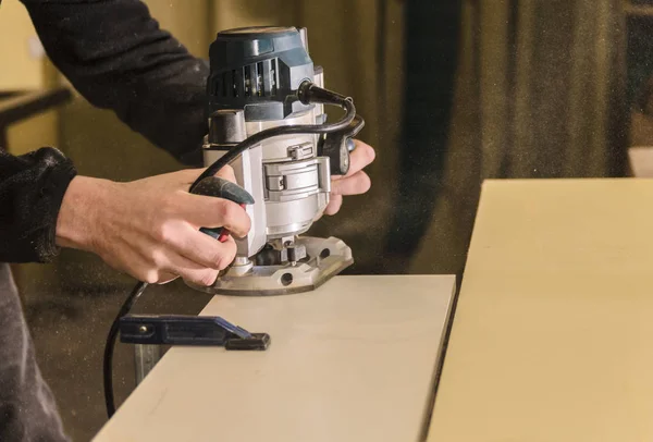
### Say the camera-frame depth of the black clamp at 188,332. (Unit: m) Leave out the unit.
1.30

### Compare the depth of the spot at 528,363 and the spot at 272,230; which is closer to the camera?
spot at 528,363

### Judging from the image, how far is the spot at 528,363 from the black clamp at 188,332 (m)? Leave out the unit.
0.32

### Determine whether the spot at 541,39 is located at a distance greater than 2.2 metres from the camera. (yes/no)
no

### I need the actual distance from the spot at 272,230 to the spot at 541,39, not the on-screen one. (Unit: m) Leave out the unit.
0.41

